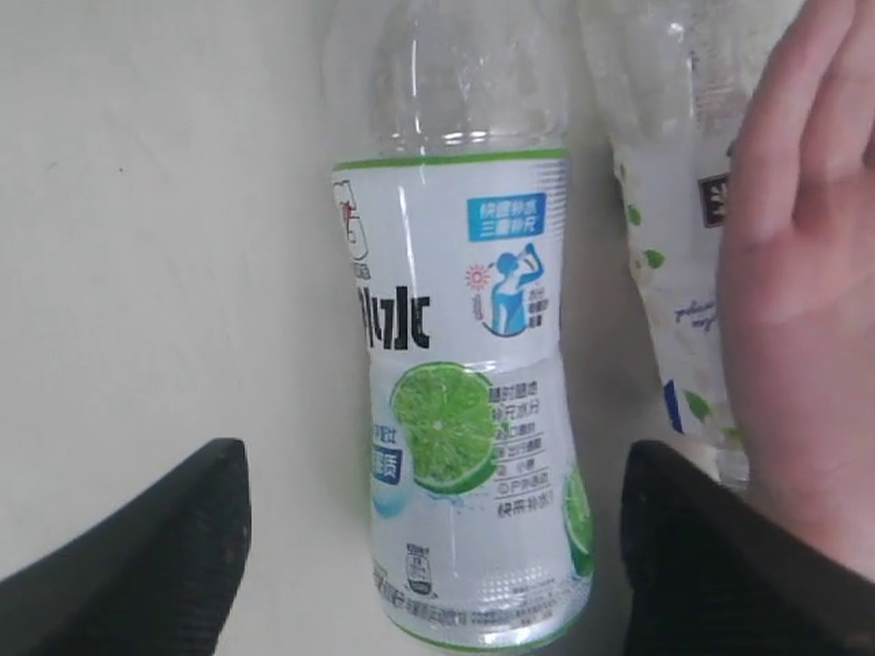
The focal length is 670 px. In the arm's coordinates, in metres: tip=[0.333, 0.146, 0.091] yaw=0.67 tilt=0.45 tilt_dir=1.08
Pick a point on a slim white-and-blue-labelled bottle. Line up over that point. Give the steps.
Slim white-and-blue-labelled bottle: pixel (447, 103)
Spot straight below the gripper: (296, 346)
Offset right in the picture ≈ 0.027 m
Offset up in the picture ≈ 0.074 m
Picture right, in the arm's axes = (cos(yaw), sin(yaw)) = (cos(0.67), sin(0.67)) = (0.784, 0.621)
Picture up, in the arm's axes = (-sin(yaw), cos(yaw)) = (-0.621, 0.784)
Move = offset right × picture right + offset up × picture up = 0.027 × (0.784, 0.621) + 0.074 × (-0.621, 0.784) = (-0.025, 0.075) m
Target = tip + move = (0.333, 0.146) + (-0.025, 0.075) = (0.308, 0.221) m
Distance to move = √((-0.025)² + 0.075²) = 0.079 m
Already lined up (within 0.02 m)? 0.079 ≥ 0.02, so no
